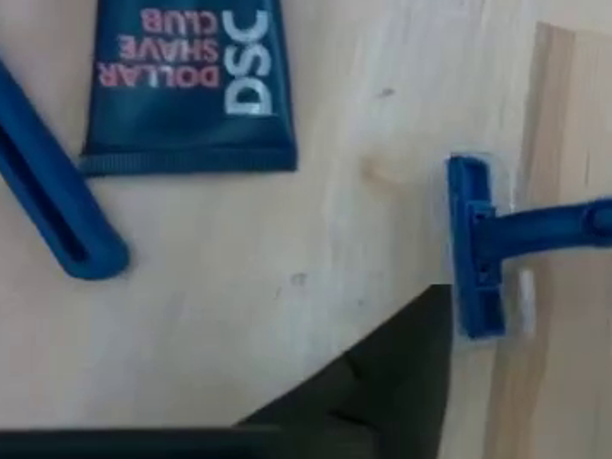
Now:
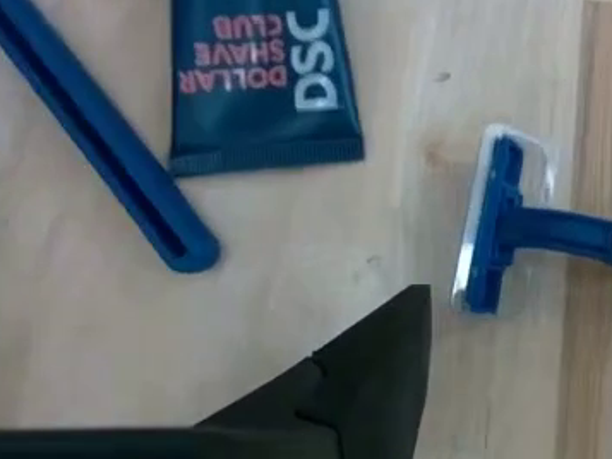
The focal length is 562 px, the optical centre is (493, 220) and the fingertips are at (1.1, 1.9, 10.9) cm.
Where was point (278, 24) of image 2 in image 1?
[213, 22]
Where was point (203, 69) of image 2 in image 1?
[127, 63]
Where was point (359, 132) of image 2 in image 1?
[292, 142]
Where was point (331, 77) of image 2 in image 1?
[267, 83]
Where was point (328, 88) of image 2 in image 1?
[262, 93]
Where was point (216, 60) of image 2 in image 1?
[143, 55]
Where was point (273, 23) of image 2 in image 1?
[207, 20]
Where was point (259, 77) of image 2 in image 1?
[189, 76]
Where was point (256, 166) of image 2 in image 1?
[178, 171]
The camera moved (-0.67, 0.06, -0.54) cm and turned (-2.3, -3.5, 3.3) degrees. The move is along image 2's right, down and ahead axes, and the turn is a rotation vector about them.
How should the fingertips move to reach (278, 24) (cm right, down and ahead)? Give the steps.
Same point in image 1: (213, 22)
Lens distortion: small
Without the rotation = (213, 22) rotated by (2.3, 3.5, -3.3) degrees = (240, 18)
Parallax in x = 240 - 278 = -38 px
Pixels from centre = 240 - 493 = -253 px
Depth = (focal length * move right - pixels from centre * move ahead) / parallax = (562 * (-0.67) - (-253) * (-0.54)) / (-38) = (-376.54 - 136.62) / (-38) = -513.16 / (-38) = 13.5 cm
Right of the camera = (x - centre x) * depth / focal length = (278 - 493) * 13.5 / 562 = -5.2 cm
Down from the camera = (y - centre y) * depth / focal length = (24 - 220) * 13.5 / 562 = -4.7 cm
From the fingertips = (right, down, depth) - fingertips = (-5.2, -4.7, 13.5) - (1.1, 1.9, 10.9) = (-6.3, -6.6, 2.6) cm
Between the fingers? no
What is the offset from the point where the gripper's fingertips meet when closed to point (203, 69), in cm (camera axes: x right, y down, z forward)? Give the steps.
Same point in image 1: (127, 63)
Lens distortion: small
Without the rotation = (127, 63) rotated by (2.3, 3.5, -3.3) degrees = (162, 65)
Parallax in x = 162 - 203 = -41 px
Pixels from centre = 162 - 493 = -331 px
Depth = (focal length * move right - pixels from centre * move ahead) / parallax = (562 * (-0.67) - (-331) * (-0.54)) / (-41) = (-376.54 - 178.74) / (-41) = -555.28 / (-41) = 13.5 cm
Right of the camera = (x - centre x) * depth / focal length = (203 - 493) * 13.5 / 562 = -7.0 cm
Down from the camera = (y - centre y) * depth / focal length = (69 - 220) * 13.5 / 562 = -3.6 cm
From the fingertips = (right, down, depth) - fingertips = (-7.0, -3.6, 13.5) - (1.1, 1.9, 10.9) = (-8.1, -5.5, 2.6) cm
Between the fingers? no
